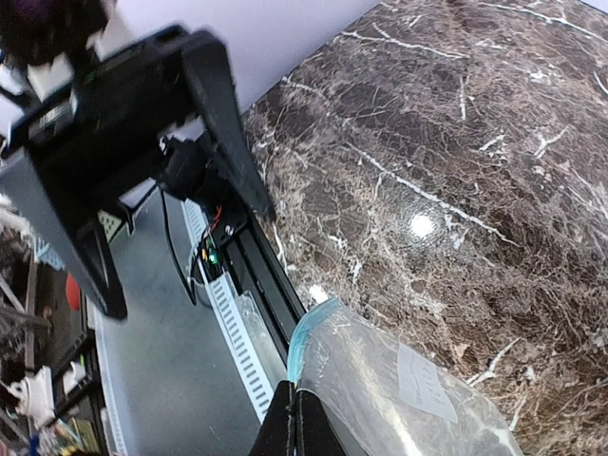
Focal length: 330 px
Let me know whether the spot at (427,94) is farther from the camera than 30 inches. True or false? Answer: false
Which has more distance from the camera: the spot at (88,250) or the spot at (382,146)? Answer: spot at (382,146)
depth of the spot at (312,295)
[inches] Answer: 15.8
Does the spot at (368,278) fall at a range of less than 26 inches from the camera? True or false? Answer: true
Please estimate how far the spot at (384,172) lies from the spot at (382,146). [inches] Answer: 1.7
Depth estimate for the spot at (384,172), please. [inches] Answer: 16.3
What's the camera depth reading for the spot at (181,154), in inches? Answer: 17.7
